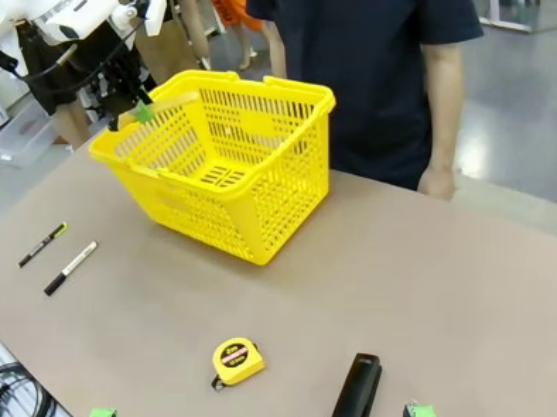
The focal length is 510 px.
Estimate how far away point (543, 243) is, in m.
0.67
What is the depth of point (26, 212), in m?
1.11
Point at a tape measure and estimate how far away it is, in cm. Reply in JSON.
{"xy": [236, 361], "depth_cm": 66.6}
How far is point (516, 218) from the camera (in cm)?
186.3
